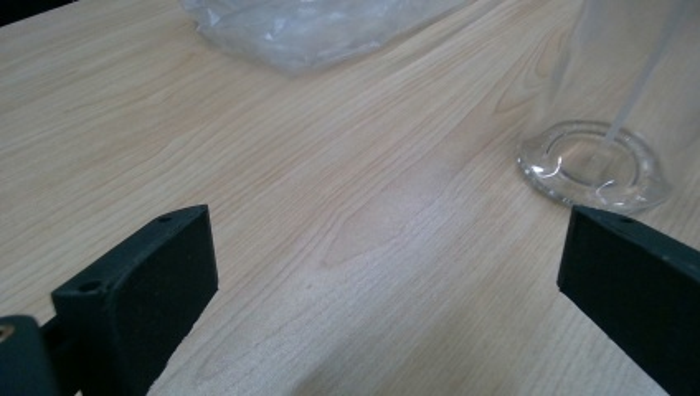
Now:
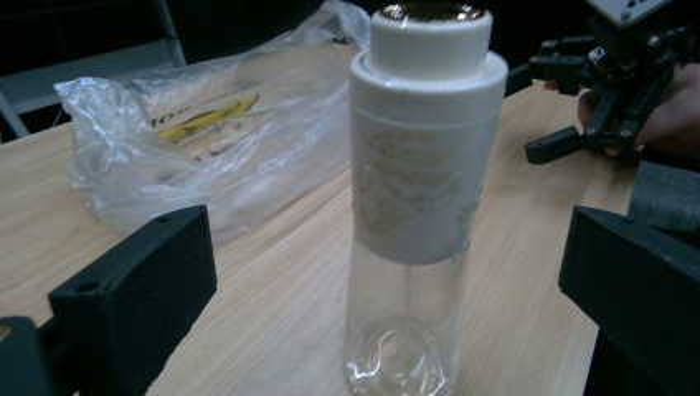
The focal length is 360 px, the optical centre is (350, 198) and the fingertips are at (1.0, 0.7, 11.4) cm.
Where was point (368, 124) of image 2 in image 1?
out of view
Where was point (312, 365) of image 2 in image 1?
[479, 167]
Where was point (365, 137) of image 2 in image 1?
out of view
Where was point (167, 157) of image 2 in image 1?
out of view
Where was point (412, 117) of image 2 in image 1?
out of view
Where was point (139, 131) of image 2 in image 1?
out of view
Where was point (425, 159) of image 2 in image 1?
out of view
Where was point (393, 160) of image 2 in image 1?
out of view
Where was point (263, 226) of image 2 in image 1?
[393, 48]
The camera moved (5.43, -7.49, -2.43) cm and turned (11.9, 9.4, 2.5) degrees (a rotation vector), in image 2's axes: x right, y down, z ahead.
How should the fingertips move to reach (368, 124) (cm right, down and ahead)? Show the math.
In image 1: out of view, so can't triangulate
Estimated depth ~ 9.8 cm
Right of the camera = (x - centre x) * depth / focal length = (368 - 350) * 9.8 / 360 = 0.5 cm
Down from the camera = (y - centre y) * depth / focal length = (124 - 198) * 9.8 / 360 = -2.0 cm
From the fingertips = (right, down, depth) - fingertips = (0.5, -2.0, 9.8) - (1.0, 0.7, 11.4) = (-0.5, -2.7, -1.6) cm
If I closed now, would that point be between the fingertips? no
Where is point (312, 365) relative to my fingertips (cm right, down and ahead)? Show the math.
In image 1: (479, 167)
Lens distortion: small
Without the rotation = (479, 167) rotated by (-11.9, -9.4, -2.5) degrees = (416, 238)
Disparity in y = 238 - 365 = -127 px
Pixels from centre = 238 - 198 = 40 px
Depth = (focal length * move down - pixels from centre * move ahead) / disparity = (360 * (-7.49) - 40 * (-2.43)) / (-127) = (-2696.4 - (-97.2)) / (-127) = -2599.2 / (-127) = 20.5 cm
Right of the camera = (x - centre x) * depth / focal length = (312 - 350) * 20.5 / 360 = -2.2 cm
Down from the camera = (y - centre y) * depth / focal length = (365 - 198) * 20.5 / 360 = 9.5 cm
From the fingertips = (right, down, depth) - fingertips = (-2.2, 9.5, 20.5) - (1.0, 0.7, 11.4) = (-3.2, 8.8, 9.1) cm
If I closed now, would that point be between the fingertips? no
